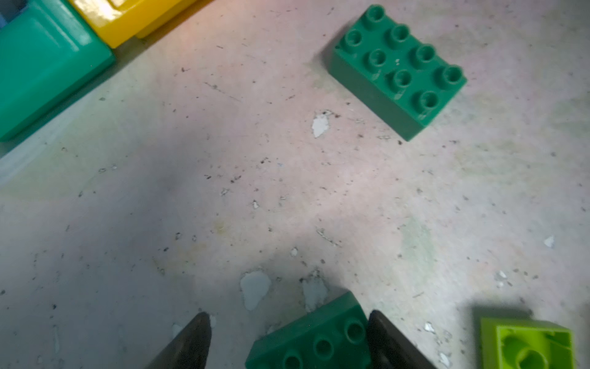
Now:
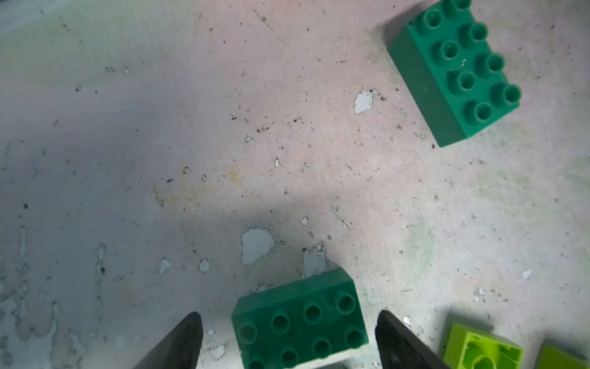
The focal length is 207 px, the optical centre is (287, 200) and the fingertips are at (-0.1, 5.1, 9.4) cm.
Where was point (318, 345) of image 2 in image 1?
out of view
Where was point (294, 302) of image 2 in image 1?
[303, 338]
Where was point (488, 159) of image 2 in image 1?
[461, 136]
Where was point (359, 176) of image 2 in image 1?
[335, 193]
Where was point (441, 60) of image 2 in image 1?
[374, 68]
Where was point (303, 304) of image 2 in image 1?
[312, 339]
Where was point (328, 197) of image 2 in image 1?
[311, 222]
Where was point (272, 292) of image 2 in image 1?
[280, 332]
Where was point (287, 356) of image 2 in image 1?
out of view
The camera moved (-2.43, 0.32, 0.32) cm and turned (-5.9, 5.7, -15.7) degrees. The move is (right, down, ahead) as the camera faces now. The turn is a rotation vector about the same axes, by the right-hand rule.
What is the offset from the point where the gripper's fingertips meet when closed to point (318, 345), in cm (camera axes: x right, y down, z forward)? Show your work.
Same point in image 1: out of view, so can't triangulate
Estimated depth ≈ 9.9 cm
Right of the camera ≈ 1.5 cm
Down from the camera ≈ 6.4 cm
From the fingertips = (right, down, depth) - fingertips = (1.5, 6.4, 9.9) - (-0.1, 5.1, 9.4) = (1.6, 1.3, 0.5) cm
Between the fingers? maybe
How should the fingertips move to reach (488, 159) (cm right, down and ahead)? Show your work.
Same point in image 1: (461, 136)
Lens distortion: small
Without the rotation = (461, 136) rotated by (5.9, -5.7, 15.7) degrees = (445, 163)
Parallax in x = 445 - 488 = -43 px
Pixels from centre = 445 - 287 = 158 px
Depth = (focal length × move right - pixels from centre × move ahead) / parallax = (207 × (-2.43) - 158 × 0.32) / (-43) = (-503.01 - 50.56) / (-43) = -553.57 / (-43) = 12.9 cm
Right of the camera = (x - centre x) × depth / focal length = (488 - 287) × 12.9 / 207 = 12.5 cm
Down from the camera = (y - centre y) × depth / focal length = (159 - 200) × 12.9 / 207 = -2.6 cm
From the fingertips = (right, down, depth) - fingertips = (12.5, -2.6, 12.9) - (-0.1, 5.1, 9.4) = (12.6, -7.7, 3.5) cm
Between the fingers? no
